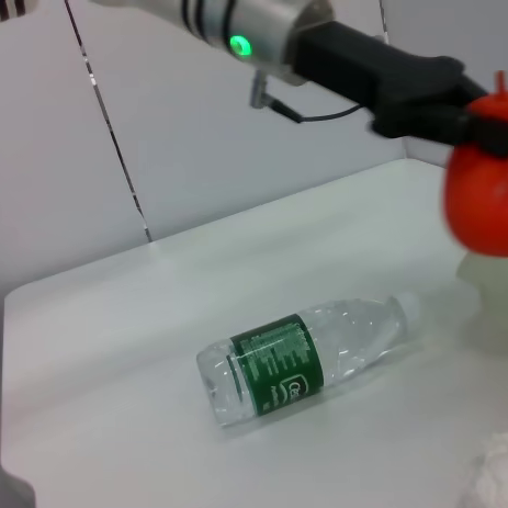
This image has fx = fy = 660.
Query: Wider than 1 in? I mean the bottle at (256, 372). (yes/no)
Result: yes
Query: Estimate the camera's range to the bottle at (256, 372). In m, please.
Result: The bottle at (256, 372) sits about 0.472 m away.
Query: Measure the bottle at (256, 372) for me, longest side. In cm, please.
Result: It's 17.4 cm long.
